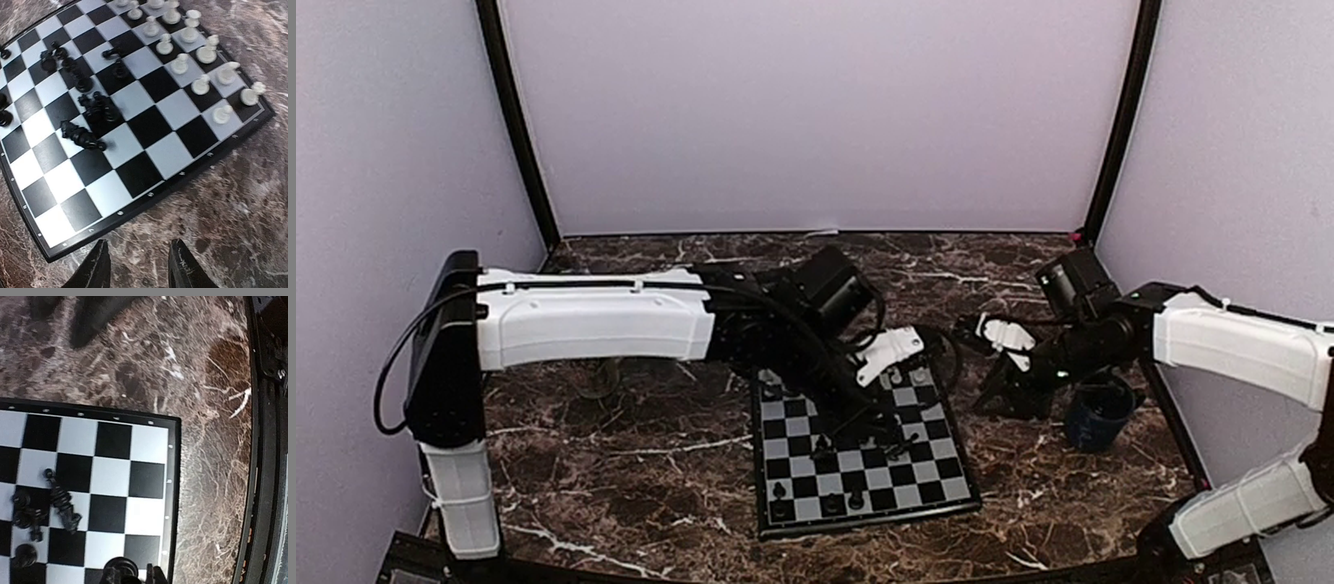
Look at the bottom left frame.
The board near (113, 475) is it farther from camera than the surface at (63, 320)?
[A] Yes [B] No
B

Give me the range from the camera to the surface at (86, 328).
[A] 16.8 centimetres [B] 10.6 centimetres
B

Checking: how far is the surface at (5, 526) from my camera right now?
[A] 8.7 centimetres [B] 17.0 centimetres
B

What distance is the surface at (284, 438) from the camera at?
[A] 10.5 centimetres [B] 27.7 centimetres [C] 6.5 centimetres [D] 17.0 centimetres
B

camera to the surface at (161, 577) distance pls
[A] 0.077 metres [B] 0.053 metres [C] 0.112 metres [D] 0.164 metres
A

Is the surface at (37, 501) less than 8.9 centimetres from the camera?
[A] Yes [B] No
B

